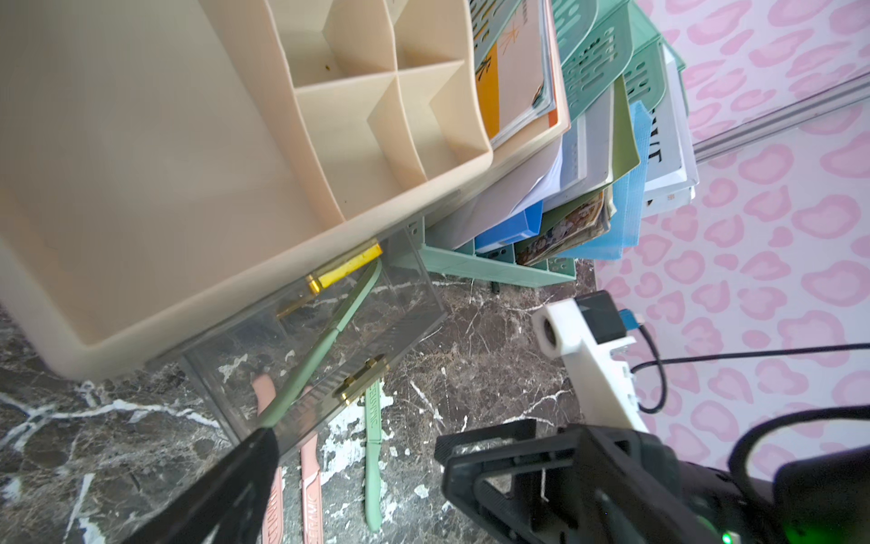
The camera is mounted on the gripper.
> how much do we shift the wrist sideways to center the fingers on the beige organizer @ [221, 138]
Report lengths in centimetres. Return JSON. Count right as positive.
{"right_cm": -8.5}
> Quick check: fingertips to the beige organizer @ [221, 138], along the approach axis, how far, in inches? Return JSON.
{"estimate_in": 3.0}
